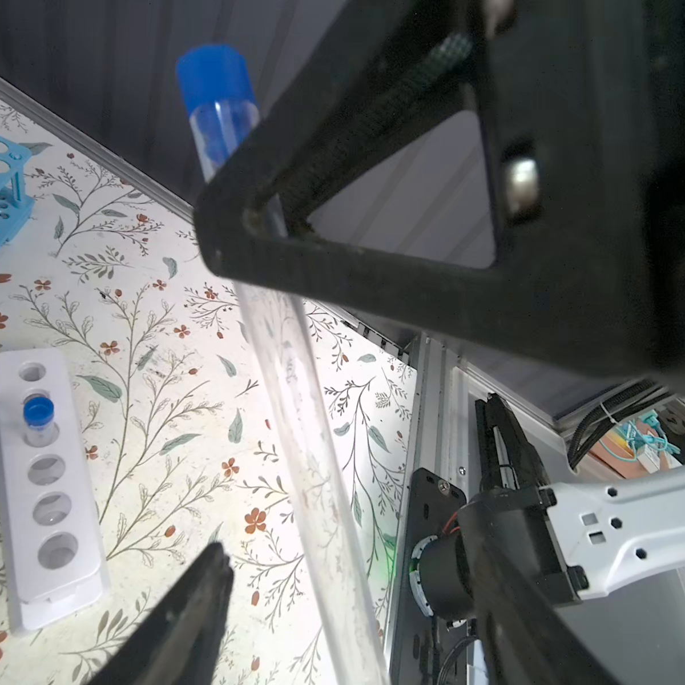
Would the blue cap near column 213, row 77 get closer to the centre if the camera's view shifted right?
No

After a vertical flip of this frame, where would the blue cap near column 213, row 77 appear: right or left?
Left

